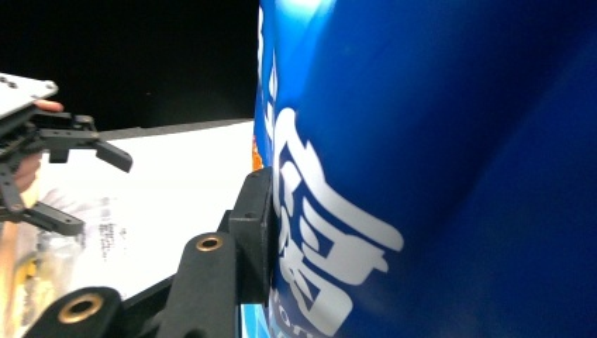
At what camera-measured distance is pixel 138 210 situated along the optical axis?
0.370 metres

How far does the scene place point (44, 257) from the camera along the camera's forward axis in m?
0.288

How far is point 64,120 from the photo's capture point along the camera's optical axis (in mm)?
314

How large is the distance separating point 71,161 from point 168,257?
0.197 m

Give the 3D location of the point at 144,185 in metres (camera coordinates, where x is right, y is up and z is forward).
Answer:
(-0.201, -0.022, 0.399)

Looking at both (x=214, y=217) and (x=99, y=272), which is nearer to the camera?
(x=99, y=272)

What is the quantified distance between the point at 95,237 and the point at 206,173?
154mm

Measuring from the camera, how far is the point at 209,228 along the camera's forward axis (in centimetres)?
37.6

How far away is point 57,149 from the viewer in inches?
12.86

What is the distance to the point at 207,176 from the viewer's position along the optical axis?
0.434m

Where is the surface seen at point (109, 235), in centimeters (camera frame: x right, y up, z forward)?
(-21.3, -7.6, 34.2)

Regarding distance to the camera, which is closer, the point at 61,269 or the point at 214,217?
the point at 61,269

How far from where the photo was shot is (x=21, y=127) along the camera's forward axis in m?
0.283

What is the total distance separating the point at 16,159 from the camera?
272 millimetres

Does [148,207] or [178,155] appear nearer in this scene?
[148,207]

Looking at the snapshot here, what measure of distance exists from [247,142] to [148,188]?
168 mm

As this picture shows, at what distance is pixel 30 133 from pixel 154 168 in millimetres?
153

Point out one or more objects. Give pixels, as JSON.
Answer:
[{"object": "pouch", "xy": [423, 175]}]
